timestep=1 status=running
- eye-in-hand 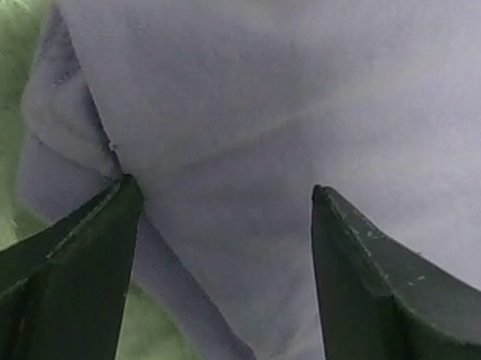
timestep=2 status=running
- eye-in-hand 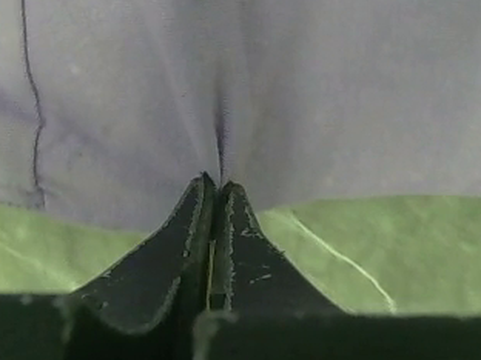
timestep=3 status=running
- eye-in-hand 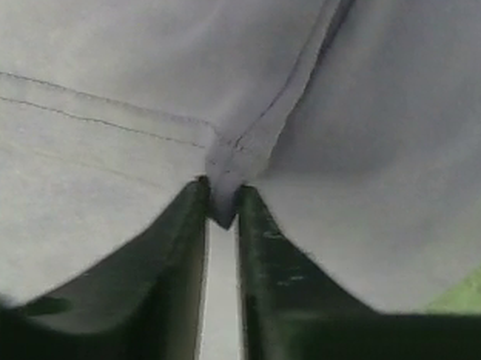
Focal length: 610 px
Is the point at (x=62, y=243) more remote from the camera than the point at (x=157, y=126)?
yep
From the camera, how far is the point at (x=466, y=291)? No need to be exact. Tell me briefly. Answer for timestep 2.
The point at (x=466, y=291) sits about 189 millimetres away.
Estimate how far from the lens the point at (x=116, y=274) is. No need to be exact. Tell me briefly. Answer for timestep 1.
The camera is 128 millimetres from the point at (x=116, y=274).
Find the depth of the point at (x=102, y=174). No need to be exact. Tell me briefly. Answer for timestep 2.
That's 169 millimetres.
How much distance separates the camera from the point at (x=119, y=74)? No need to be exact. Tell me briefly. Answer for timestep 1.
About 142 millimetres.
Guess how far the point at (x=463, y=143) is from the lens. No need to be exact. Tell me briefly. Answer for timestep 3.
It's 155 millimetres away.
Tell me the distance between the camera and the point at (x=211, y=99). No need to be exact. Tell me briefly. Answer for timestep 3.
Close to 156 millimetres.
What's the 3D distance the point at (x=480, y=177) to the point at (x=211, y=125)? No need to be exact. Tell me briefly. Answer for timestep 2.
roughly 75 millimetres
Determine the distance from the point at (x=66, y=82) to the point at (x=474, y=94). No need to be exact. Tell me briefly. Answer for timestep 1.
They're about 108 millimetres apart.
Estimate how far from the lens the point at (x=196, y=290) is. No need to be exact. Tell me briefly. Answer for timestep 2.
The point at (x=196, y=290) sits about 86 millimetres away.
